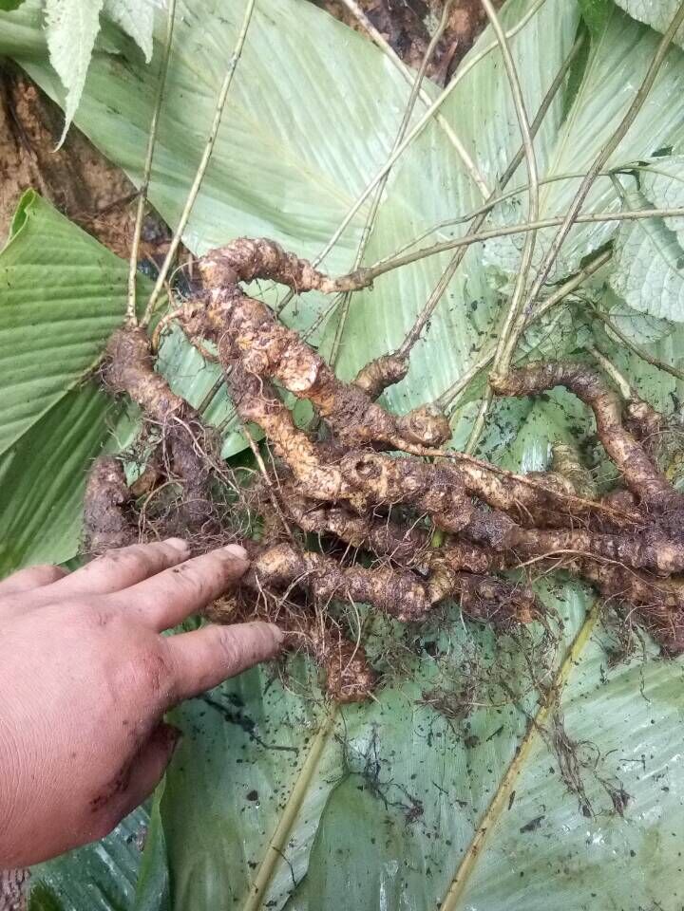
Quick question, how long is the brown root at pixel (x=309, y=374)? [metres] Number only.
0.129
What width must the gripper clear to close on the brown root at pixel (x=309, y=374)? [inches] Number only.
0.8
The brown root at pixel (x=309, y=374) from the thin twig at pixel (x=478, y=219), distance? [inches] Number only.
5.4
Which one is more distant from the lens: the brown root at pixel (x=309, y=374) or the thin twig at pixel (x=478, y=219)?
thin twig
